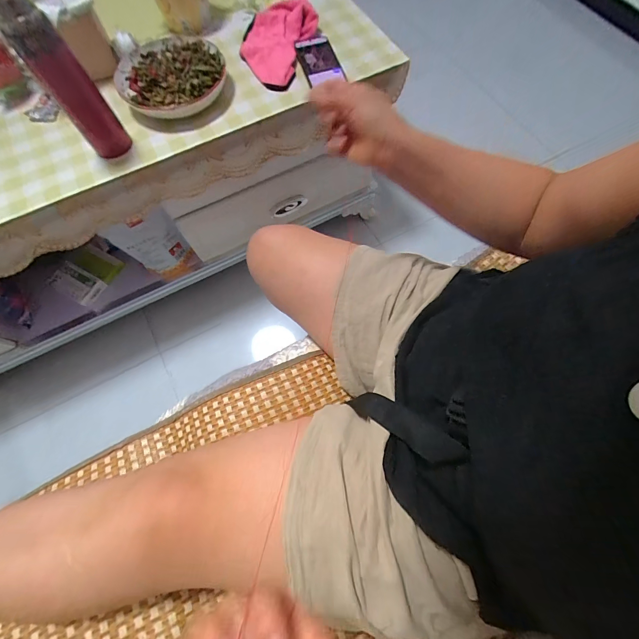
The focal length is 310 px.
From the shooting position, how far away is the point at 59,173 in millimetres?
563

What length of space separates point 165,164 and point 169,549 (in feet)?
1.960

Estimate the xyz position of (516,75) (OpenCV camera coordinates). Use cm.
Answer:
(52.3, -64.8, 82.1)

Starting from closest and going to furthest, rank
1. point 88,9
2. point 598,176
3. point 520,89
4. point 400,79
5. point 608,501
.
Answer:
1. point 608,501
2. point 598,176
3. point 88,9
4. point 400,79
5. point 520,89

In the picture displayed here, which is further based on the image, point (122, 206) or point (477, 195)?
point (122, 206)

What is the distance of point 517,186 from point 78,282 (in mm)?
1002

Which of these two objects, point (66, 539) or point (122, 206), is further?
point (122, 206)

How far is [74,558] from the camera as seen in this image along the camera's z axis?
12.83 inches

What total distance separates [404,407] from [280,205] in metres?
0.696

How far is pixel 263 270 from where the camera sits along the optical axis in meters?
0.511

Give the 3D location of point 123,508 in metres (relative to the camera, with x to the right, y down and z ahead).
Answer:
(-0.219, 0.211, 0.346)

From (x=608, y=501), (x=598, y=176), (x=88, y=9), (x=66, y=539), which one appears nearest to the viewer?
(x=608, y=501)

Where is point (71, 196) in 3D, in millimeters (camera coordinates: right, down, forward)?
(-440, -219, 548)

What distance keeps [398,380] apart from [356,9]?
0.919 metres

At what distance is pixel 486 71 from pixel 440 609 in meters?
1.186

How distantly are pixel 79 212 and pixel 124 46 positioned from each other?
1.137ft

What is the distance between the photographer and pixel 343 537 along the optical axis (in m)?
0.321

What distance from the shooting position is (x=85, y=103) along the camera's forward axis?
19.42 inches

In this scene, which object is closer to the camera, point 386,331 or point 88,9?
point 386,331

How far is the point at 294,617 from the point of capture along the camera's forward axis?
20.6 cm

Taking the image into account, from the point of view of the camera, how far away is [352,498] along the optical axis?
0.335 meters

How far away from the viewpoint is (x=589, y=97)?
827 millimetres

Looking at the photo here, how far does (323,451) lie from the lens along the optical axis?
1.219 feet
